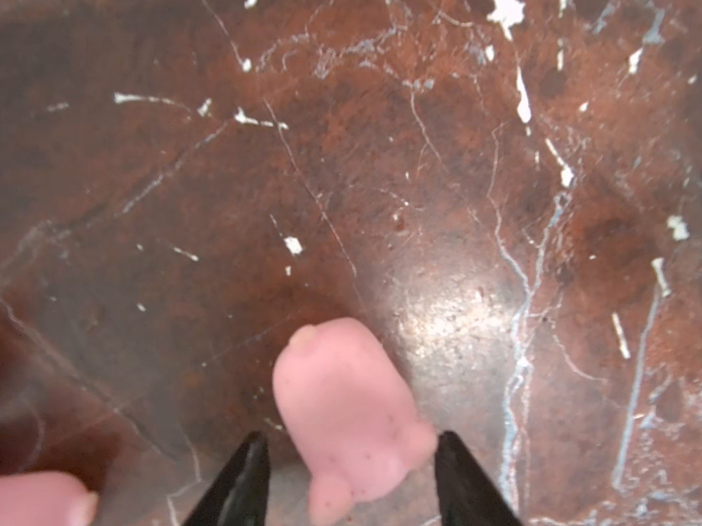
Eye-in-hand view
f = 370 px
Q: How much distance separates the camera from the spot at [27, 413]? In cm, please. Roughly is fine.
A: 10
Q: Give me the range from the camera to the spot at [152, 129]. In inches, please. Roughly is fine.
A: 4
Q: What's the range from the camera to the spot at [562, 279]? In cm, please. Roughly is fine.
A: 11
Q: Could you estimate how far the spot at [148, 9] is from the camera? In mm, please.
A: 89
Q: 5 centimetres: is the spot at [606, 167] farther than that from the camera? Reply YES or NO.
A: YES.
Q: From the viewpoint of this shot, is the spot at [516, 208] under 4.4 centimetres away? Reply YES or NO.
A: NO.
